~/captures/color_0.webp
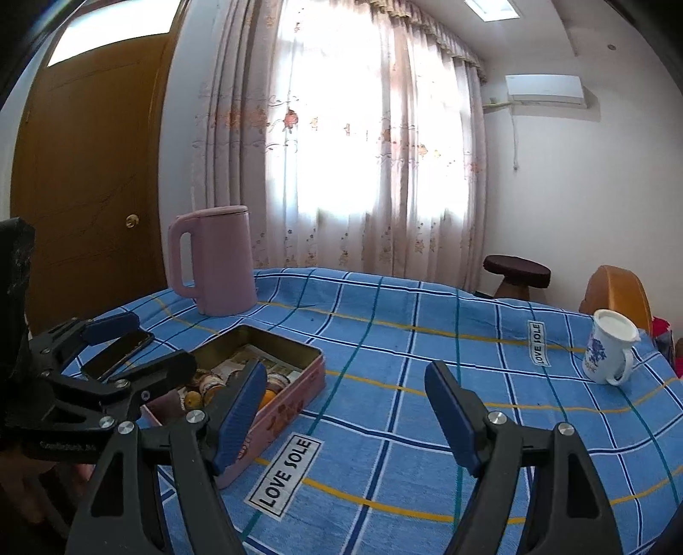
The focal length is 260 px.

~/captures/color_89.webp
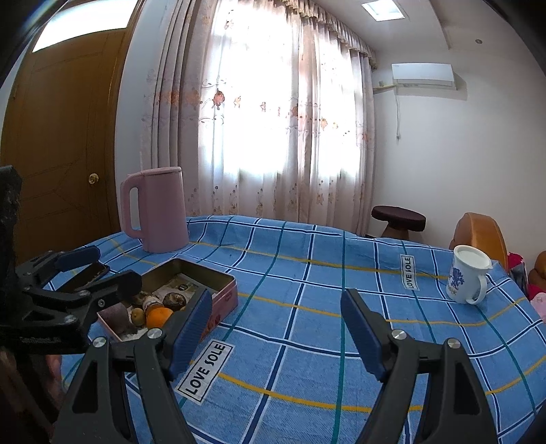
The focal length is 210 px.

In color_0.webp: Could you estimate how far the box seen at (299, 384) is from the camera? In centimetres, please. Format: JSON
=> {"estimate_cm": 26.1}
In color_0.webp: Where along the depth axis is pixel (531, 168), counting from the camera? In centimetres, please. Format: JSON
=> {"estimate_cm": 175.2}
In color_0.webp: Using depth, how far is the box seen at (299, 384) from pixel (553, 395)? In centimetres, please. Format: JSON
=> {"estimate_cm": 33.7}
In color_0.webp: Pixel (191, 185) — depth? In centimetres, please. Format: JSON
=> {"estimate_cm": 84.4}
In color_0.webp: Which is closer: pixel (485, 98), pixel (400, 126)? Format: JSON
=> {"estimate": "pixel (400, 126)"}
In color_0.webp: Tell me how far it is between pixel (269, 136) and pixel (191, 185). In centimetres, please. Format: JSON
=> {"estimate_cm": 42.0}
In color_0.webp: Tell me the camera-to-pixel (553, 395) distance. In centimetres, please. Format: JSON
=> {"estimate_cm": 25.4}
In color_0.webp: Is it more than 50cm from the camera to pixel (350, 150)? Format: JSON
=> {"estimate": true}
